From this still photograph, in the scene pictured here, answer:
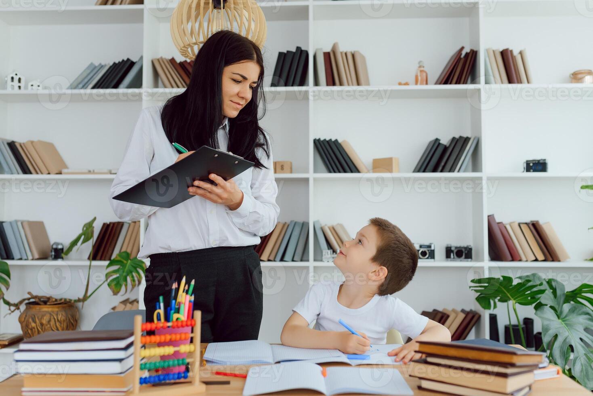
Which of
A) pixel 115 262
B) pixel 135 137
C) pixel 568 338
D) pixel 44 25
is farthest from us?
pixel 44 25

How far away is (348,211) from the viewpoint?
3.20 meters

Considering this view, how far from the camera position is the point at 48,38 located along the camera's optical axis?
10.9ft

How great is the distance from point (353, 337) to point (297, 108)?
2.22 m

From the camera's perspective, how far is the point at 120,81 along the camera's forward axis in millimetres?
3070

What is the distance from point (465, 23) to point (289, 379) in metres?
2.91

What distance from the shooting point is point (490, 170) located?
10.4 ft

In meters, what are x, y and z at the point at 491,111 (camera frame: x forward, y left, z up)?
(3.19, -1.29, 0.57)

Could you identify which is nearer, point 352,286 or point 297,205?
point 352,286

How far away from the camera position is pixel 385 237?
155 centimetres

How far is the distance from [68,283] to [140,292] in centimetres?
64

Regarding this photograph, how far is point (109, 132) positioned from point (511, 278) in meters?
2.62

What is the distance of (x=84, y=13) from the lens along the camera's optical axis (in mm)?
3096

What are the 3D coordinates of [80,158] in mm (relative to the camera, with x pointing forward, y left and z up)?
(3262, 1460, 269)

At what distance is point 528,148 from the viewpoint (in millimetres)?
3166

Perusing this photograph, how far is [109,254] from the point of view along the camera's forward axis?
120 inches

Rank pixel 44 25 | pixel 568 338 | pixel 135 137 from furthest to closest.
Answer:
1. pixel 44 25
2. pixel 568 338
3. pixel 135 137

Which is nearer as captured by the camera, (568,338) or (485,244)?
(568,338)

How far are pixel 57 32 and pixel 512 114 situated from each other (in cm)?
313

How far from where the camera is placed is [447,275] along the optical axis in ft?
10.4

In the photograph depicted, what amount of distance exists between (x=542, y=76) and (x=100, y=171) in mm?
2915

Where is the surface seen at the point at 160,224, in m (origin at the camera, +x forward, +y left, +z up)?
(1.54, 0.43, -0.08)
